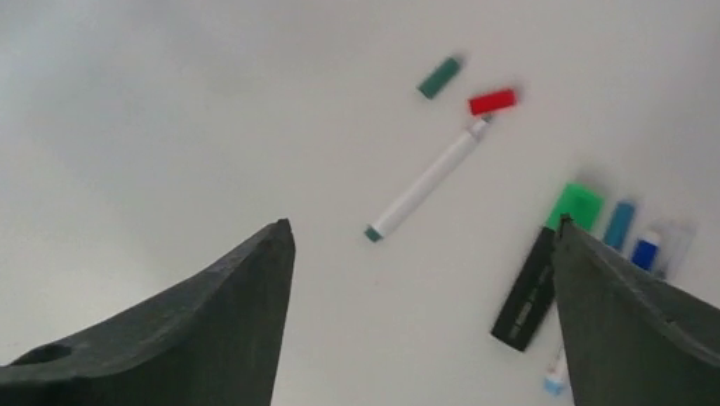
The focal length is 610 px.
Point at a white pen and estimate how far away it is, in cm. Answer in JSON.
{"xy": [461, 149], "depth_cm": 39.1}
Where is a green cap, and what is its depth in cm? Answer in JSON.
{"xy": [580, 203], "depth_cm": 36.6}
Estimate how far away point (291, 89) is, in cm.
41.6
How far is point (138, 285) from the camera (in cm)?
39.3
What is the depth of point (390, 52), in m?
0.416
